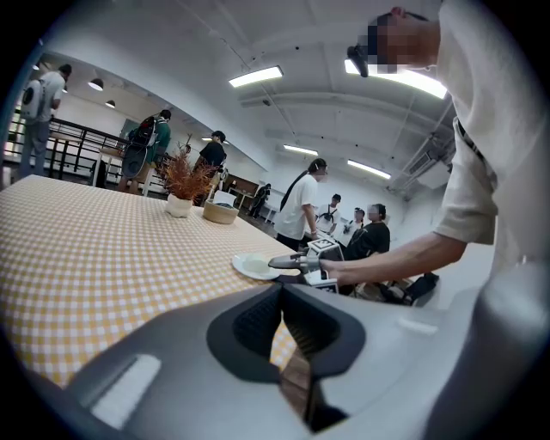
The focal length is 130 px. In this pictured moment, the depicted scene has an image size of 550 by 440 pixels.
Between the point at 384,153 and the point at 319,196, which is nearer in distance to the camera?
the point at 384,153

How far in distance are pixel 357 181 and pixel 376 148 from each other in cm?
158.5

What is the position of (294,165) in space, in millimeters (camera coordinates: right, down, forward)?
(665, -2291, 5169)

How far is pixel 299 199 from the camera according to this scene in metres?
1.338

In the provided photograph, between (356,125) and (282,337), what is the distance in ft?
12.494

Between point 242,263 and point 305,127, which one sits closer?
point 242,263

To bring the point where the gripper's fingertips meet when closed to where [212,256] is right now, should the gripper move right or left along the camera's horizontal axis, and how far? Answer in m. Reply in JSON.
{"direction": "left", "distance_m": 0.200}

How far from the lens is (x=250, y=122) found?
12.294 ft

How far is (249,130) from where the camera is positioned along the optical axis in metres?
3.896

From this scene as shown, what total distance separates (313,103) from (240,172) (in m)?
4.735

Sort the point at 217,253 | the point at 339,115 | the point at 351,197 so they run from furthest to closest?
the point at 351,197 > the point at 339,115 > the point at 217,253

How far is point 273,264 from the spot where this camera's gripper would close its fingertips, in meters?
0.256

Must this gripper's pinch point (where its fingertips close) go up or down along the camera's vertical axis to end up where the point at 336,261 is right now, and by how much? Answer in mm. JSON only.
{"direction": "down", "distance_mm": 52}

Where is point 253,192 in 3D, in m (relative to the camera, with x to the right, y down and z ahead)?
(-1.072, -1.231, 5.560)

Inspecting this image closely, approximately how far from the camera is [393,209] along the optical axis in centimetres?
364.2

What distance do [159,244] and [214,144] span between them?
7.641 ft

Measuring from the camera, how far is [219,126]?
3.065 metres

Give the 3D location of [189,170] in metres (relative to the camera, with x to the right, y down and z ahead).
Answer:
(-0.339, -0.189, 0.422)

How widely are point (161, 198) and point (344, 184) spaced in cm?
557.0

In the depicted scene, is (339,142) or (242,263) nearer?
(242,263)

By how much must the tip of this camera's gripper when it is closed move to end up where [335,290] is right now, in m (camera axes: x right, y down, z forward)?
(0.114, 0.097, 0.135)

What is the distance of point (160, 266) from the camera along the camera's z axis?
0.207 meters

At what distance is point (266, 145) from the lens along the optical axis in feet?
15.940

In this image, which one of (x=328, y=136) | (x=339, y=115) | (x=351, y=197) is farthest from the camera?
(x=351, y=197)

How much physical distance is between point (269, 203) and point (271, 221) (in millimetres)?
794

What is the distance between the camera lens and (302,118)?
3.037 meters

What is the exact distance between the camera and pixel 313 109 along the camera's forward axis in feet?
8.431
